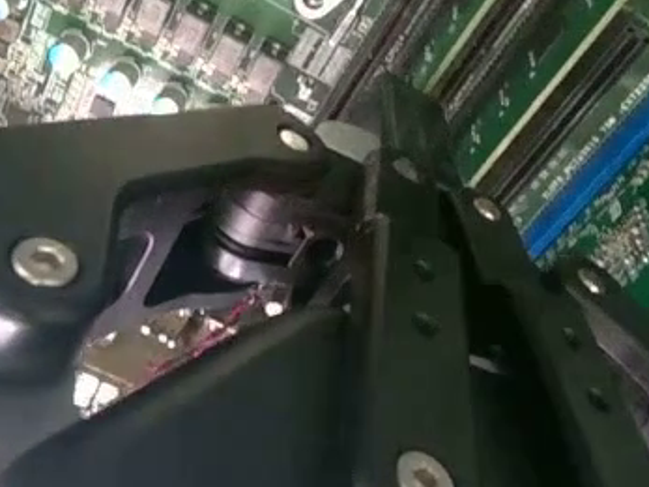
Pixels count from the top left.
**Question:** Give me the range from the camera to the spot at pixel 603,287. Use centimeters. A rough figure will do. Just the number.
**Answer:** 12

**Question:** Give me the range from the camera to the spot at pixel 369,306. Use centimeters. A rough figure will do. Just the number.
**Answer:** 9

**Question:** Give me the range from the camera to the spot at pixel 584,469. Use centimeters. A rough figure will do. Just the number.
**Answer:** 8

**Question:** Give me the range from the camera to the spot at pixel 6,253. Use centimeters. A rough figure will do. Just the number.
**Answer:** 7

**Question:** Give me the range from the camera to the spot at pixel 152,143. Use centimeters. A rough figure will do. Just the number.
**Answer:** 10

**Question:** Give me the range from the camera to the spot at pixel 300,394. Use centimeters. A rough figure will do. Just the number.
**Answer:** 8

